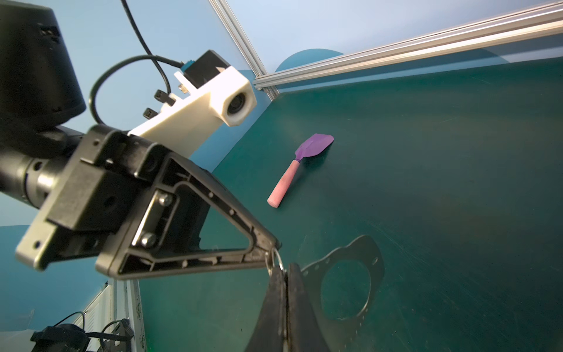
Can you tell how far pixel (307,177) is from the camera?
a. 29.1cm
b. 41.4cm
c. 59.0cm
b. 41.4cm
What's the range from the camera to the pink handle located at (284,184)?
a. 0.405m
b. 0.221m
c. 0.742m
a. 0.405m
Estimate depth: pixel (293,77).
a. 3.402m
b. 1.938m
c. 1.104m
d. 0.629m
d. 0.629m
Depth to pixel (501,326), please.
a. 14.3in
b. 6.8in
b. 6.8in
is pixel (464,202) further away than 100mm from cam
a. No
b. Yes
b. Yes
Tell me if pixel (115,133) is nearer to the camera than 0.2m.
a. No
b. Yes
b. Yes
